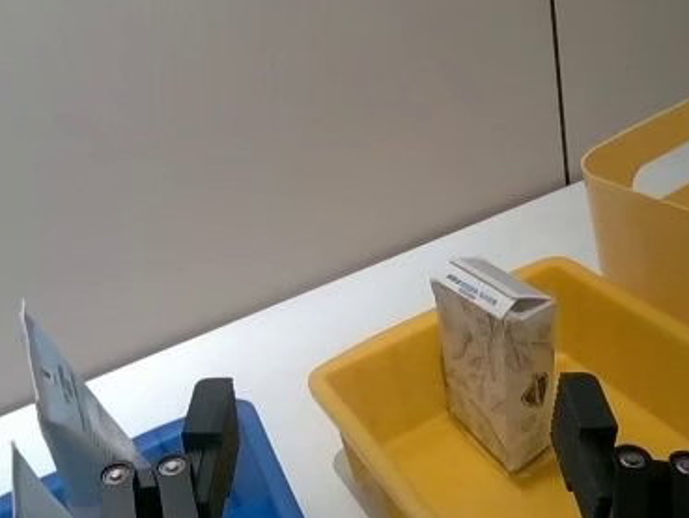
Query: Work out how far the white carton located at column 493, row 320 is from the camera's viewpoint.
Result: Maybe 14.4 inches.
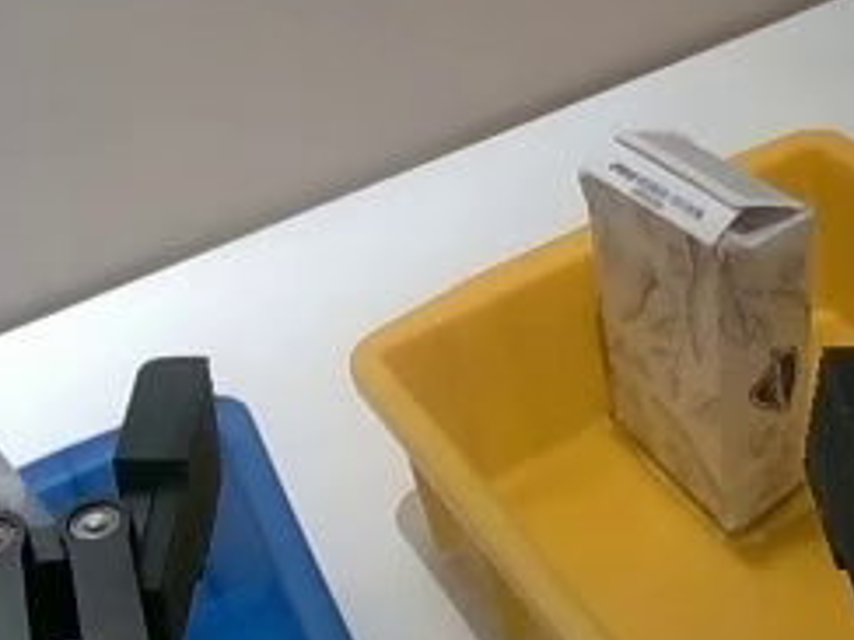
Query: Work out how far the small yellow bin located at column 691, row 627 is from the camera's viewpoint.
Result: Maybe 15.2 inches.
